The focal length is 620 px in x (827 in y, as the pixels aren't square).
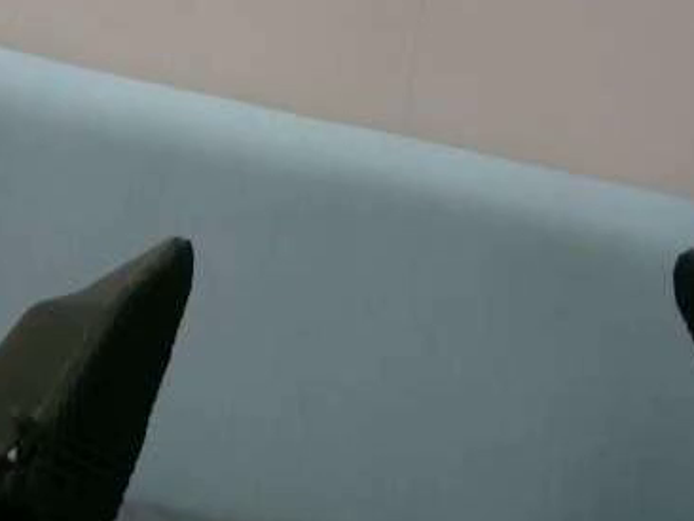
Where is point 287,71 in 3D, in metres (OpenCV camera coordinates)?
(-0.042, -0.100, 0.438)

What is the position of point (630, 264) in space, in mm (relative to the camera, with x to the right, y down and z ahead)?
(160, 2, 337)

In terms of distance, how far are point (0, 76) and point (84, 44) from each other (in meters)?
0.111

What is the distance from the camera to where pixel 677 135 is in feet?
1.431

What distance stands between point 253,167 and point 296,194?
0.086 ft

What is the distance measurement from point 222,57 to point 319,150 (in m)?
0.136

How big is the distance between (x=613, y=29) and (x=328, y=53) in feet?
0.663

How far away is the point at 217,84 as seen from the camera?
1.454 feet

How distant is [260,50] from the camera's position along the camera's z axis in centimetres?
43.7

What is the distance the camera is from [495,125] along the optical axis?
44.1cm

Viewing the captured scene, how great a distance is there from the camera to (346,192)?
1.121ft

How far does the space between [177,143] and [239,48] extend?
0.116 metres

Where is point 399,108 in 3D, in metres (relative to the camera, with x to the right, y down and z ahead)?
(0.038, -0.081, 0.440)

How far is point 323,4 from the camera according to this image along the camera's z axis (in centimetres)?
43.0

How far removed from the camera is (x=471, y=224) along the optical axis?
0.341 metres

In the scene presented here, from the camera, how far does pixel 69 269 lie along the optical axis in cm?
35.4

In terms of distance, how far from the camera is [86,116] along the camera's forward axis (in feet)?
1.115
